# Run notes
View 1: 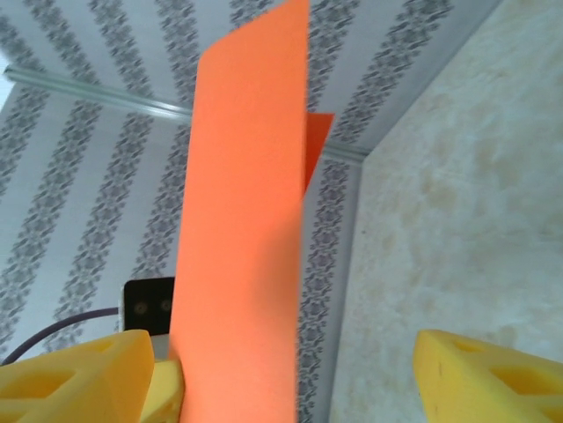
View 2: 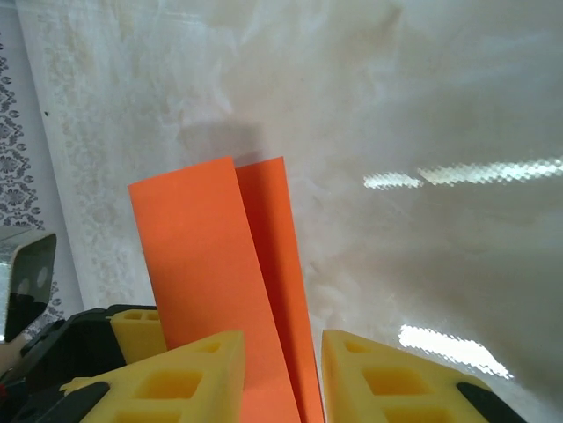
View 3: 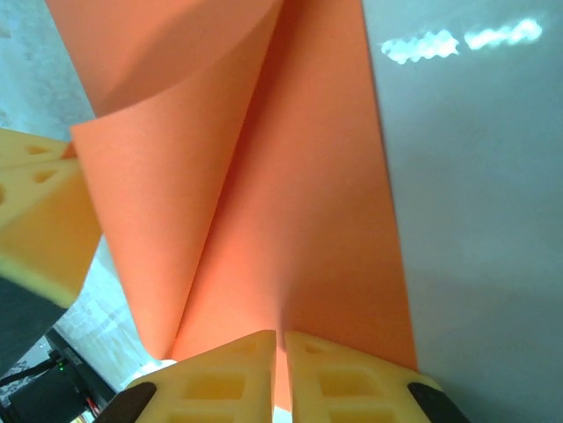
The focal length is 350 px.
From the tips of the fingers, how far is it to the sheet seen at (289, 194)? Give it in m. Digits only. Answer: 0.046
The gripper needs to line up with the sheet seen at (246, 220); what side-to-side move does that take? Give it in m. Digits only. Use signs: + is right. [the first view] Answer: -0.014
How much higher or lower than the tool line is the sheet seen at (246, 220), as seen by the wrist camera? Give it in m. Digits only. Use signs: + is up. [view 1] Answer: 0.013
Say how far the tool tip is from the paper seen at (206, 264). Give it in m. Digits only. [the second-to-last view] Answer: 0.068
